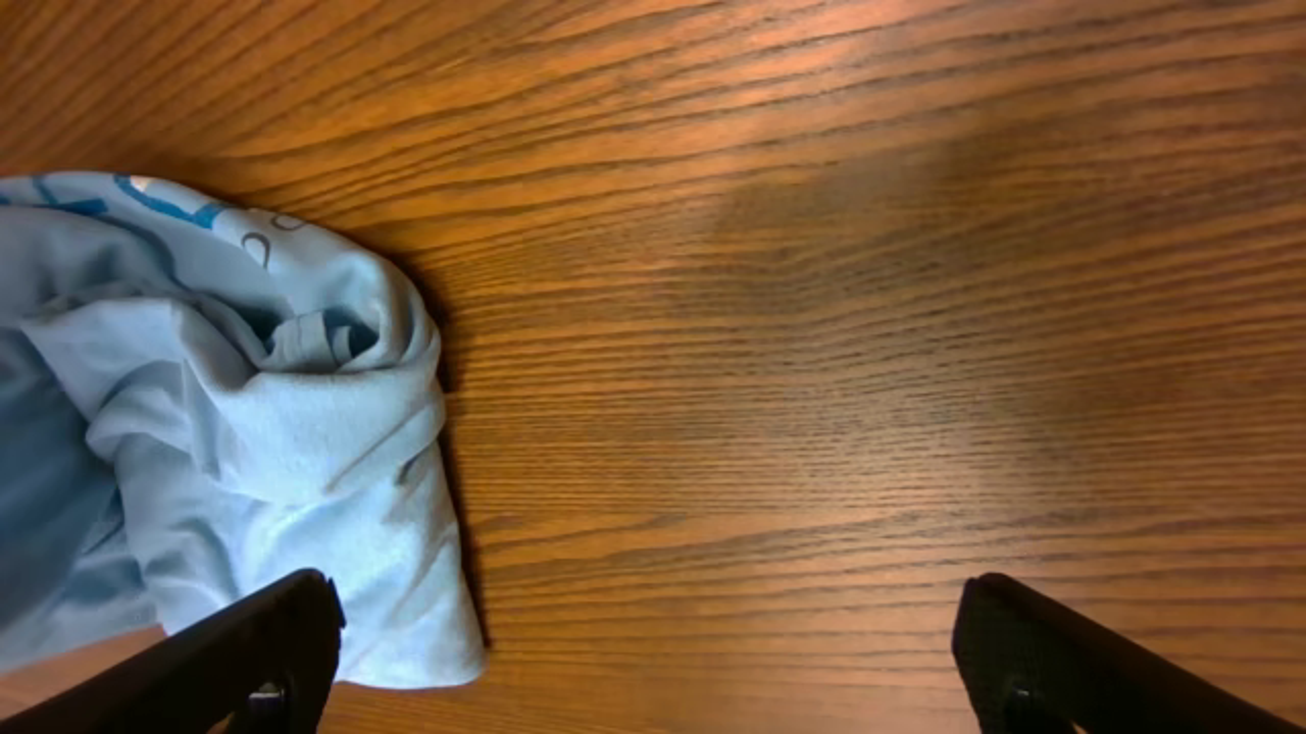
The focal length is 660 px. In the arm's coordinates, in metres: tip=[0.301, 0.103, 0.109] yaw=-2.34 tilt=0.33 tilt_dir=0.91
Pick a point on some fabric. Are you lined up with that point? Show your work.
Fabric: pixel (225, 408)
Spot straight below the gripper: (777, 313)
Gap right in the picture ≈ -0.177 m
Gap up in the picture ≈ -0.042 m
Picture right, in the arm's axes = (cos(yaw), sin(yaw)) = (cos(-2.34), sin(-2.34)) = (-0.696, -0.718)
Picture up, in the arm's axes = (-sin(yaw), cos(yaw)) = (0.718, -0.696)
Move = gap right × picture right + gap up × picture up = -0.177 × (-0.696, -0.718) + (-0.042) × (0.718, -0.696) = (0.093, 0.156) m
New position = tip + move = (0.301, 0.103) + (0.093, 0.156) = (0.394, 0.259) m
Length of the move = √(0.093² + 0.156²) = 0.182 m
Lined up (within 0.02 m)? 0.182 ≥ 0.02, so no
